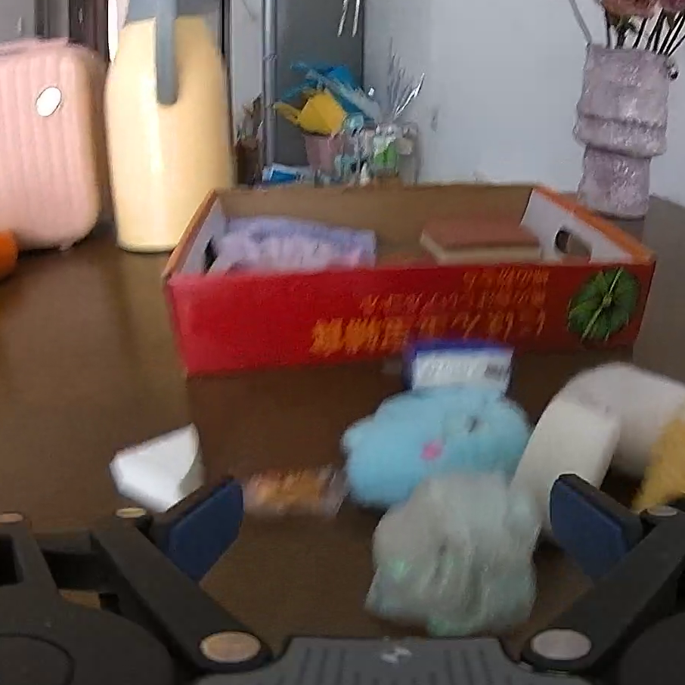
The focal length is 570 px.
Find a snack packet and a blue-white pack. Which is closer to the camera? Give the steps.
Snack packet: pixel (289, 491), depth ≈ 25.1 cm
Blue-white pack: pixel (459, 362), depth ≈ 28.8 cm
Compare the depths: 25.1 < 28.8
Closer: snack packet
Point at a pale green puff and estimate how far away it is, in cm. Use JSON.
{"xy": [450, 563], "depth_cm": 17.9}
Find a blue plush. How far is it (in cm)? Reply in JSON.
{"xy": [441, 446], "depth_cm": 24.2}
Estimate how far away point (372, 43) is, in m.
2.716
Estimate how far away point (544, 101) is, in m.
1.315
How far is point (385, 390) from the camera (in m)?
0.344
